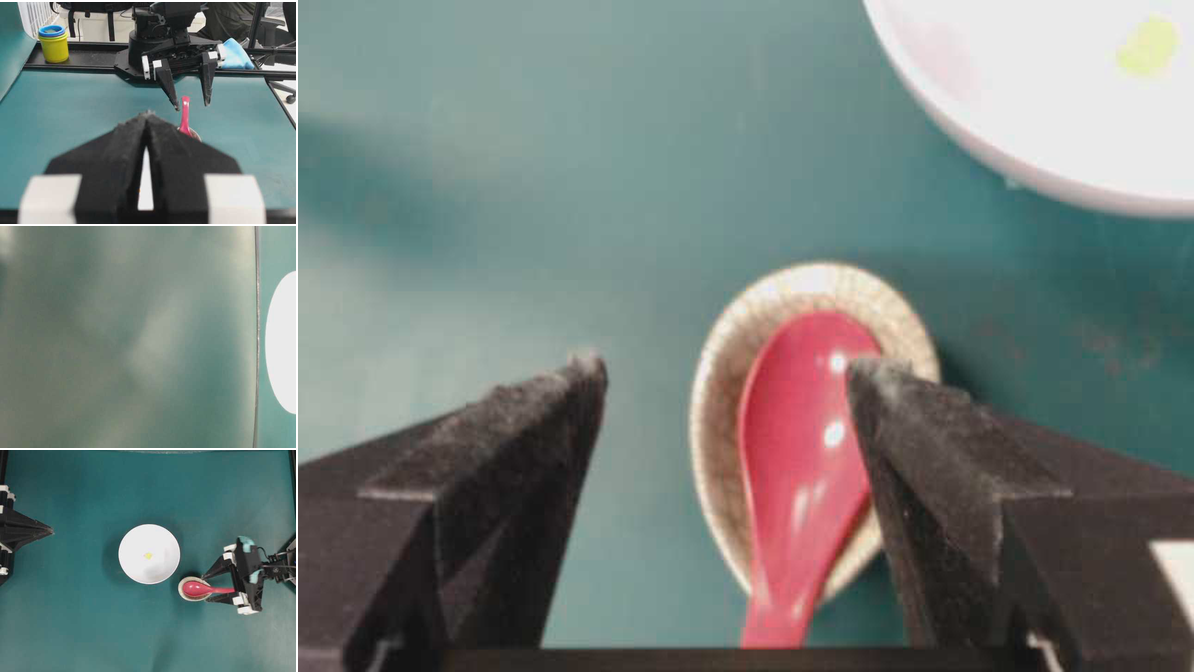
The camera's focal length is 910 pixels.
| the surface at <670, 212> or the spoon at <801, 477> in front | The spoon at <801, 477>. |
| the surface at <917, 327> depth from viewpoint | 23.5 centimeters. |
| estimated 3D distance, the surface at <1118, 395> to the spoon at <801, 477> | 9.2 centimeters. |
| direct distance the surface at <876, 428>–the surface at <331, 639> | 9.3 centimeters. |
| closest to lens, the surface at <331, 639> or the surface at <1118, 395> | The surface at <331, 639>. |
| measured depth of the surface at <593, 420> | 15.8 centimeters. |
